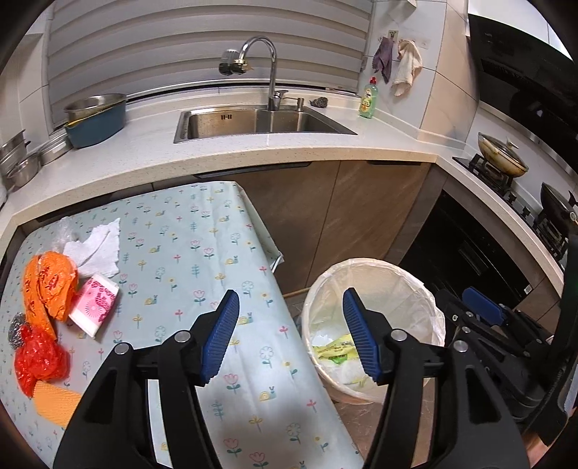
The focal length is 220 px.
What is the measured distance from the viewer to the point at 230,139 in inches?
20.27

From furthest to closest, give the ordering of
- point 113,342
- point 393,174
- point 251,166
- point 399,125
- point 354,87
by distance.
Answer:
point 354,87 > point 399,125 > point 393,174 > point 251,166 > point 113,342

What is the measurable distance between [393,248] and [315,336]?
826 millimetres

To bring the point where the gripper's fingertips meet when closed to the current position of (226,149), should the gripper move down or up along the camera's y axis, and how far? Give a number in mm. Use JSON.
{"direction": "up", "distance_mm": 231}

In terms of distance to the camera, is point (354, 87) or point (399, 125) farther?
point (354, 87)

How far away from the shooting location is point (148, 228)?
353mm

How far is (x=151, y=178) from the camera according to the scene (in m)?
0.413

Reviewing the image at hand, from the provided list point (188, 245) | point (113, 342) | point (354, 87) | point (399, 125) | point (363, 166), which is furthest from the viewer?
point (354, 87)

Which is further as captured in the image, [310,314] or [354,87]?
[354,87]

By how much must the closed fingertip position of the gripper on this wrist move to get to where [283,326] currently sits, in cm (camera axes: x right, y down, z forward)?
(-0.8, 7.8, 12.8)

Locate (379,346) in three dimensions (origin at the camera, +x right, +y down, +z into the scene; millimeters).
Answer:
(34, 43, 73)

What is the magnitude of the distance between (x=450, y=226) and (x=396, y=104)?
24.80 inches

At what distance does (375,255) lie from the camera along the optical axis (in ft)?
3.751

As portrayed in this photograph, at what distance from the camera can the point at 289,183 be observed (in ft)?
1.960

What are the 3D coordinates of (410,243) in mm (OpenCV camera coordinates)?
(616, 44, 1023)

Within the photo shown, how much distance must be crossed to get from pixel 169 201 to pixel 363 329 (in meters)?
0.445

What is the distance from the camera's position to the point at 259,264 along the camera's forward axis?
12.85 inches

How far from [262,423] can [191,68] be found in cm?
113.8

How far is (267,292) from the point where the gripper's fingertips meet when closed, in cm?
17.0

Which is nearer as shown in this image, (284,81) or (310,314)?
(310,314)

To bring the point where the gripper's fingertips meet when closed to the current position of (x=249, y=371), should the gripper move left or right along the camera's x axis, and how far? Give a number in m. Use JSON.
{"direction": "left", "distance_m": 0.045}

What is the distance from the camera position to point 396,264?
3.761 feet

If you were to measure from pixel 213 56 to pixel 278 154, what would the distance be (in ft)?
2.265

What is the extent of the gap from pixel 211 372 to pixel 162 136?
66.8 cm

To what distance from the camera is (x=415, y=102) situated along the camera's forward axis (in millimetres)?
760

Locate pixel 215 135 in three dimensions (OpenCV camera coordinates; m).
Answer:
(-0.316, -0.424, 0.843)

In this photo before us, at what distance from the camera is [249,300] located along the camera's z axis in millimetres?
280
